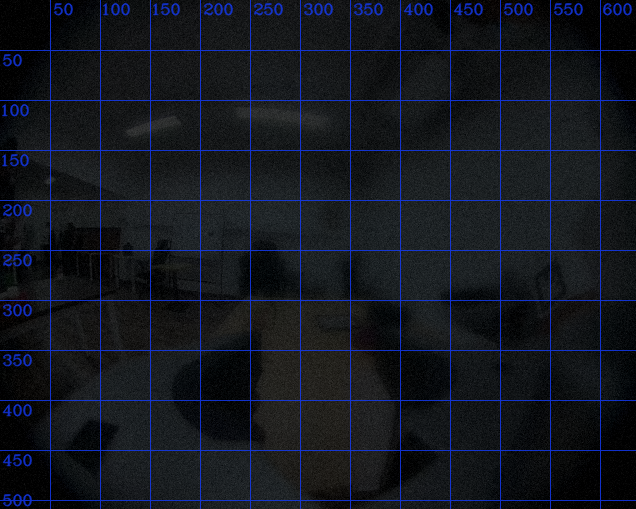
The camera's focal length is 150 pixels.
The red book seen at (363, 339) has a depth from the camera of 47 centimetres.
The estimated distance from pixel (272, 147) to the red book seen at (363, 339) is 322 centimetres.
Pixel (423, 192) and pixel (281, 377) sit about 222 centimetres from each other.
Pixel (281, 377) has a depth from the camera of 32 centimetres.
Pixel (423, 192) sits 160 centimetres from the camera.
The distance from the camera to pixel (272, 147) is 242 centimetres.
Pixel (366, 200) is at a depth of 305 centimetres.
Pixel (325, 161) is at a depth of 290 centimetres.
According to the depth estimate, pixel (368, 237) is 291 centimetres from the camera.
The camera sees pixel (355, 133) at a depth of 216 centimetres.
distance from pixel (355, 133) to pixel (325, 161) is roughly 90 centimetres
